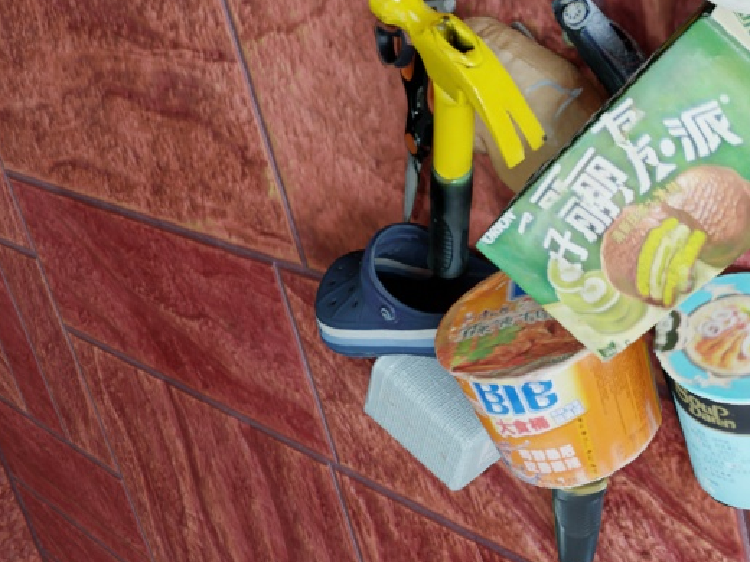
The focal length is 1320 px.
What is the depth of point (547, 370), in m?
0.881
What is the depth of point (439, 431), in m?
1.080
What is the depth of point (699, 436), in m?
0.911
